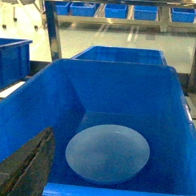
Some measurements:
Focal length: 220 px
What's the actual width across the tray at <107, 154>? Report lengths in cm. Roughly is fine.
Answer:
19
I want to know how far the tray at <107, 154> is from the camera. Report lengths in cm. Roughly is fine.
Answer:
52
